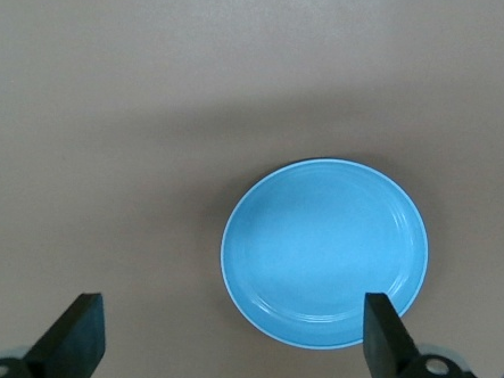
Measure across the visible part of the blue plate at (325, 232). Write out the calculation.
Actual size ≈ 19.4 cm
Edge pixels: (239, 308), (407, 197)
Size in the image = sqrt((407 - 239)^2 + (308 - 197)^2) = 201 px
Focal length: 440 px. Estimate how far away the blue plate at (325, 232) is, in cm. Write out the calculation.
Distance from the camera = focal length * actual size / size in the image = 440 * 19.4 / 201 = 42.5 cm
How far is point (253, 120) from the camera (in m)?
0.418
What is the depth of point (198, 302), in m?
0.456
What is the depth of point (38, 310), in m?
0.459
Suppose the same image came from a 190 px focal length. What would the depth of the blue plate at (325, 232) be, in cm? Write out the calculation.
Distance from the camera = focal length * actual size / size in the image = 190 * 19.4 / 201 = 18.3 cm
